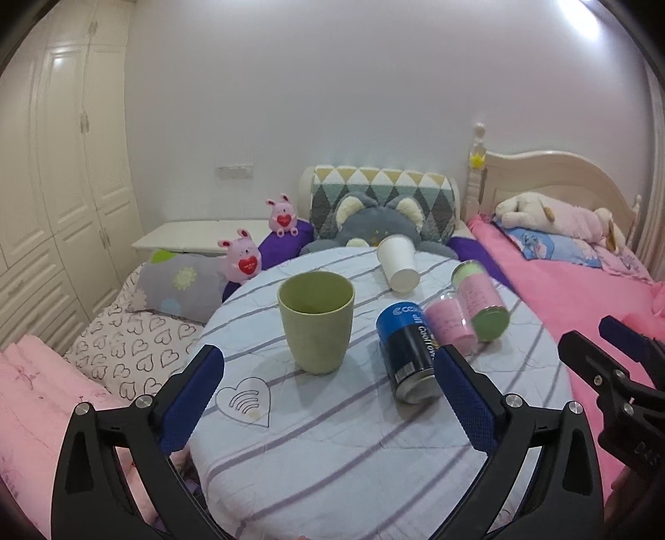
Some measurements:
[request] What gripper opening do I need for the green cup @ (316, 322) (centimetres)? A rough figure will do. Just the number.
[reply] 7
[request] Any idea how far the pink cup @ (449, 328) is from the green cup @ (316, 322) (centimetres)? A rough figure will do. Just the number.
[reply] 17
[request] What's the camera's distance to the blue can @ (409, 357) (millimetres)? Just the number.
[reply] 239
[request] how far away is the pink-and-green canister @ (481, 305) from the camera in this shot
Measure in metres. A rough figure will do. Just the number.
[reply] 0.30
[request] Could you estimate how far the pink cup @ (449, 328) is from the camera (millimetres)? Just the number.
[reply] 280
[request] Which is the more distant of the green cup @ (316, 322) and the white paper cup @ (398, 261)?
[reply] white paper cup
